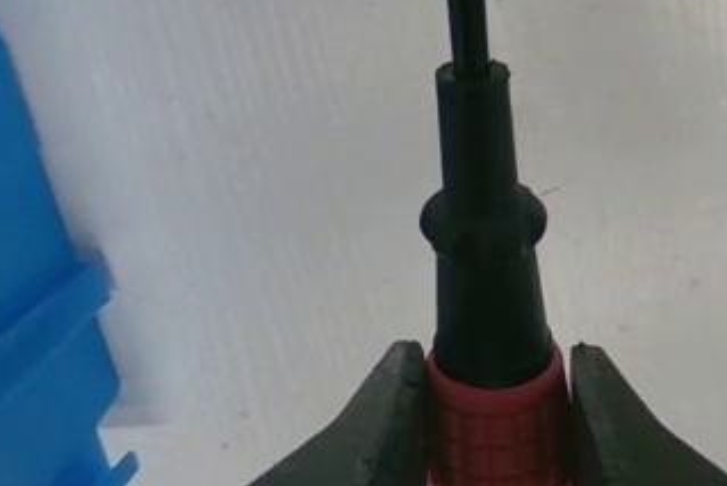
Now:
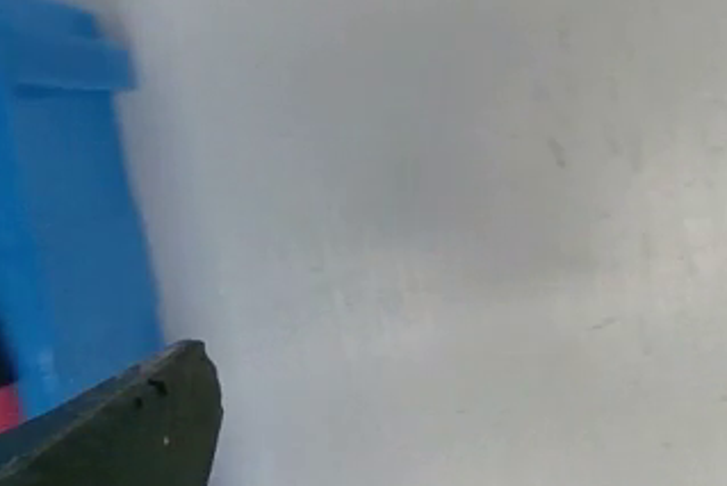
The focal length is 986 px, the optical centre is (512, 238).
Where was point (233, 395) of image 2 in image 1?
[135, 252]
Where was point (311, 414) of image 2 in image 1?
[221, 275]
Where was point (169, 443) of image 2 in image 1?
on the gripper
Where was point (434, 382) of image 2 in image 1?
[355, 247]
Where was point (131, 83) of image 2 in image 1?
out of view
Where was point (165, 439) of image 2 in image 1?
on the gripper
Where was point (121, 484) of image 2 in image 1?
on the gripper
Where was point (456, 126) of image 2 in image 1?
out of view
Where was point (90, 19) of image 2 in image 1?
out of view
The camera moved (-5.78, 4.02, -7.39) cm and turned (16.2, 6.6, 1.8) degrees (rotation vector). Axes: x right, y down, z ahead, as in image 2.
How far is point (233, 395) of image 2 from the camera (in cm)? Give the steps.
Same point in image 1: (135, 252)
Lens distortion: small
Without the rotation = (135, 252) rotated by (-16.2, -6.6, -1.8) degrees = (-20, 564)
Disparity in x = -20 - 233 = -253 px
Pixels from centre = -20 - 512 = -532 px
Depth = (focal length × move right - pixels from centre × move ahead) / disparity = (986 × (-5.78) - (-532) × (-7.39)) / (-253) = (-5699.08 - 3931.48) / (-253) = -9630.56 / (-253) = 38.1 cm
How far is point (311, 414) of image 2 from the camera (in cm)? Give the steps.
Same point in image 1: (221, 275)
Lens distortion: small
Without the rotation = (221, 275) rotated by (-16.2, -6.6, -1.8) degrees = (78, 586)
Disparity in x = 78 - 311 = -233 px
Pixels from centre = 78 - 512 = -434 px
Depth = (focal length × move right - pixels from centre × move ahead) / disparity = (986 × (-5.78) - (-434) × (-7.39)) / (-233) = (-5699.08 - 3207.26) / (-233) = -8906.34 / (-233) = 38.2 cm
